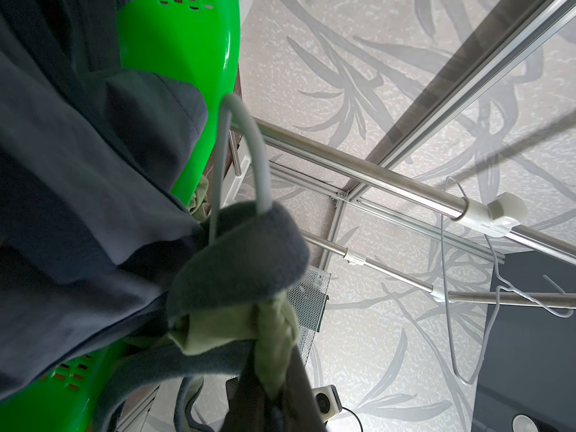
**Which is closer: the spot at pixel column 103, row 166, the spot at pixel column 351, row 80? Answer in JSON.**
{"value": "spot at pixel column 103, row 166"}

**Which is closer: the spot at pixel column 479, row 68, the spot at pixel column 356, row 338? Answer in JSON.**
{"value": "spot at pixel column 479, row 68"}

**Which is closer: the spot at pixel column 295, row 90, the spot at pixel column 0, row 89? Answer in JSON.**
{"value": "spot at pixel column 0, row 89"}

**In three-dimensional space, how far apart are the spot at pixel column 103, row 166 and the spot at pixel column 351, row 80? Use mm. Answer in JSON.**
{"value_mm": 475}

**How far back from the lens is the spot at pixel column 213, row 15? Use mm. Answer in JSON.**
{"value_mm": 189}

**Report the point-to-point distance between the spot at pixel column 213, row 15 and the spot at pixel column 0, row 89. Use mm. Answer in JSON.**
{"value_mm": 170}

**The spot at pixel column 295, row 90 and the spot at pixel column 356, row 338: distance? Use mm. Answer in JSON.**
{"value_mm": 715}

